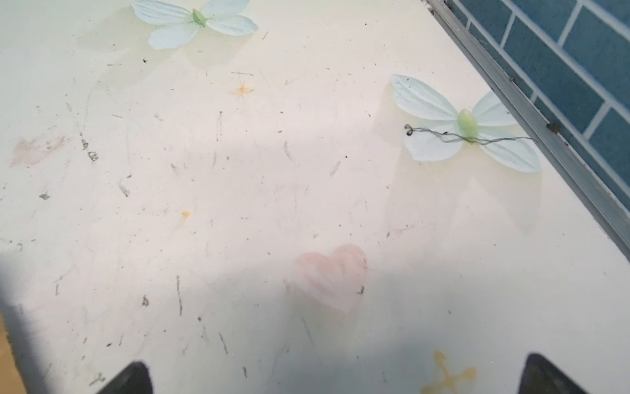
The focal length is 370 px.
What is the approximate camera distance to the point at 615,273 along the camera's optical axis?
0.19 m

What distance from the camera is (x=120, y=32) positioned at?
30.8 centimetres

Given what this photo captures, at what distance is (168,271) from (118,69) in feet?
0.56

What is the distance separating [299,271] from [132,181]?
0.367ft

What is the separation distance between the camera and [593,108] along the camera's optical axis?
0.28m

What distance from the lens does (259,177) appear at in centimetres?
22.4

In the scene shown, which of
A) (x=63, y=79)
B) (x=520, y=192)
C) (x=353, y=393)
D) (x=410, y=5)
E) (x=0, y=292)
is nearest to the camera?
(x=353, y=393)

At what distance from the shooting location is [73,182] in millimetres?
221

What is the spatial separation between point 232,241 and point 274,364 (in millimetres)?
62

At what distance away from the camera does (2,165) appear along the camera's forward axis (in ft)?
0.75

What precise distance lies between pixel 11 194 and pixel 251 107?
14.4cm

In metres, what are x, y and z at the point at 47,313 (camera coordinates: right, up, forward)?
(-0.121, -0.049, 0.179)

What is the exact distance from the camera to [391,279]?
189mm

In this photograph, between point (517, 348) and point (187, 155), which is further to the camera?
point (187, 155)

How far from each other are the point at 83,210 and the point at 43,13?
22.4 centimetres

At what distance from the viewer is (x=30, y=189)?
218mm

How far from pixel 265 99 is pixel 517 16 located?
0.26m

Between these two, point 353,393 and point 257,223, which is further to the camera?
point 257,223

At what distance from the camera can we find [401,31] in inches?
12.49

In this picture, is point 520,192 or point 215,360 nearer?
point 215,360

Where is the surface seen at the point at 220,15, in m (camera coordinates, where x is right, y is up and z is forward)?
(-0.084, 0.152, 0.326)

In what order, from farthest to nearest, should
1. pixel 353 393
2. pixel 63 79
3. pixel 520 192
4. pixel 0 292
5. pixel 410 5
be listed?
pixel 410 5
pixel 63 79
pixel 520 192
pixel 0 292
pixel 353 393

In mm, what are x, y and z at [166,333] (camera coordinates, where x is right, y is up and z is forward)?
(-66, -56, 174)
